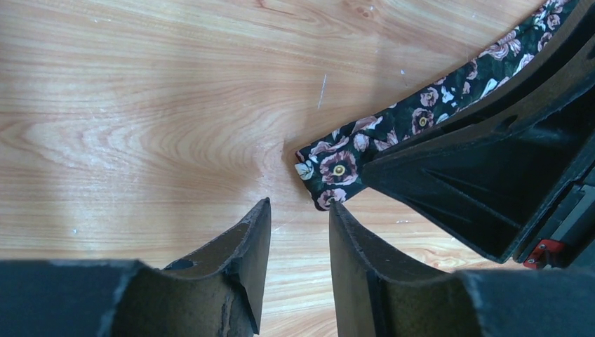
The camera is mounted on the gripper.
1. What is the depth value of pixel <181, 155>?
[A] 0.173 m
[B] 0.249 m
A
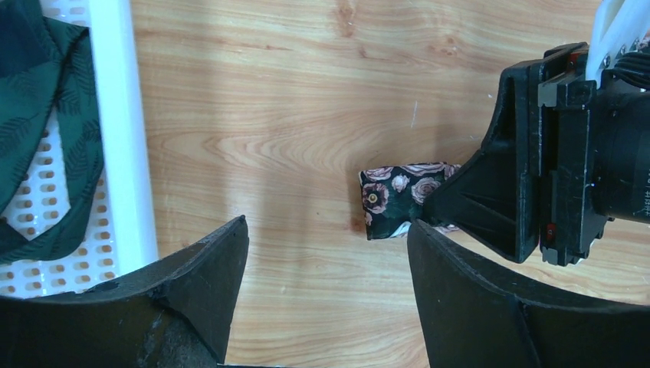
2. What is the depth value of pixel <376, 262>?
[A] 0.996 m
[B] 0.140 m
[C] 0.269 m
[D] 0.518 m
C
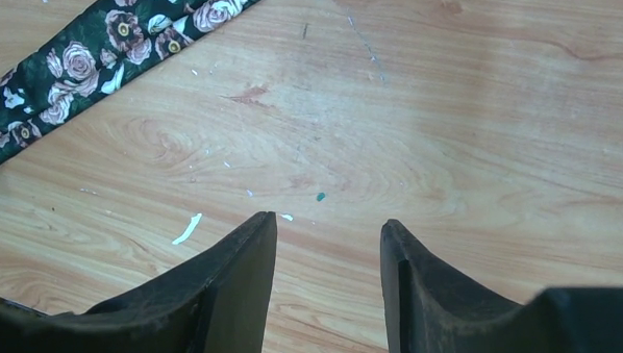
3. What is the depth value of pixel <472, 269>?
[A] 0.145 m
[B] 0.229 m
B
